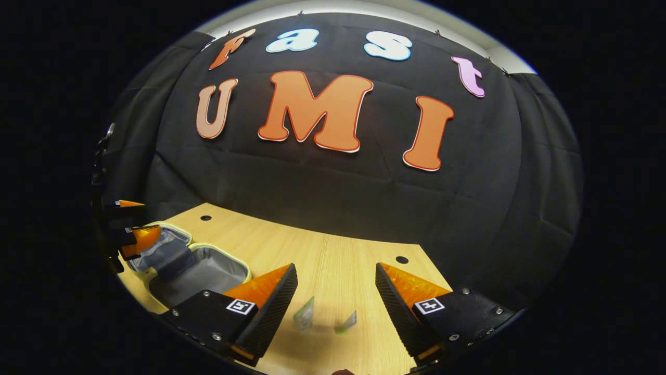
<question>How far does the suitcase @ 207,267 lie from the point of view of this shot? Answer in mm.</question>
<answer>313 millimeters</answer>
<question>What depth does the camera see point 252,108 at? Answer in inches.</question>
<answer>19.3 inches</answer>
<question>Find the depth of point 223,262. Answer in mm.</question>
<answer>337 millimeters</answer>
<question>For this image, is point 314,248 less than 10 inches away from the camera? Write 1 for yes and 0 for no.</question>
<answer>0</answer>
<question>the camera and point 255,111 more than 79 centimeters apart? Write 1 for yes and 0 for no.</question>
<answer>0</answer>
